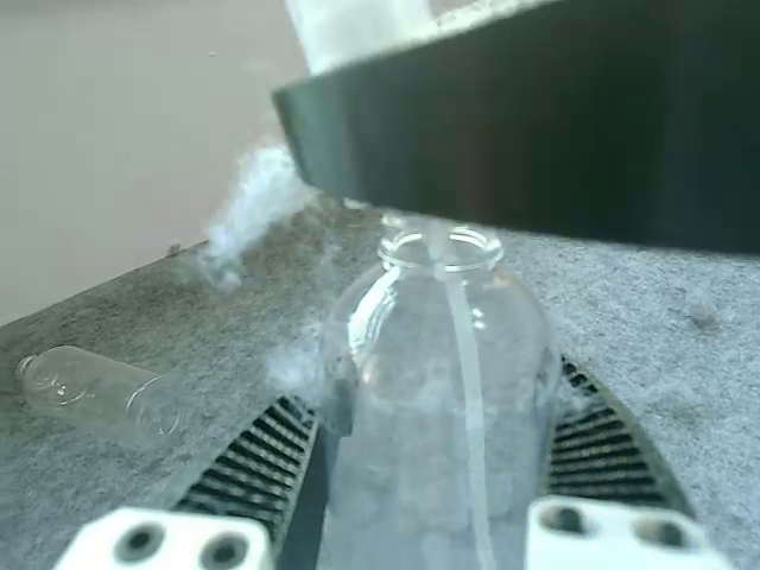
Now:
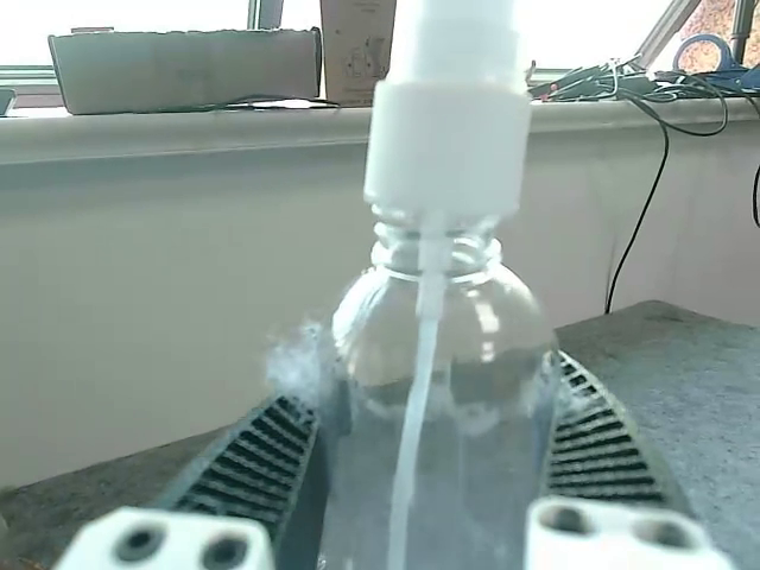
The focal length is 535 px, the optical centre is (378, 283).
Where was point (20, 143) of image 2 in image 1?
out of view
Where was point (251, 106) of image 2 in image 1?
out of view
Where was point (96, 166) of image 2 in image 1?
out of view
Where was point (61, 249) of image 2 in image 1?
out of view
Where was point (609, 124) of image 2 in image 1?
out of view
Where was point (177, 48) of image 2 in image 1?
out of view
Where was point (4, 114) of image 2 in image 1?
out of view
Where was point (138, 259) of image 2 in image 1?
out of view
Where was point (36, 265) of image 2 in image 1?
out of view
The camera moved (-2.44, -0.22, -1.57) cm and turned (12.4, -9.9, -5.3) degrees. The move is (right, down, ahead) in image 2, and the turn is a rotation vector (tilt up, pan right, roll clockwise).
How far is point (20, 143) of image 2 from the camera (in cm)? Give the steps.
Same point in image 1: out of view, so can't triangulate
Depth ≈ 36.3 cm
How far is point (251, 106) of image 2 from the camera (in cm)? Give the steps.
Same point in image 1: out of view, so can't triangulate
Depth ≈ 43.0 cm
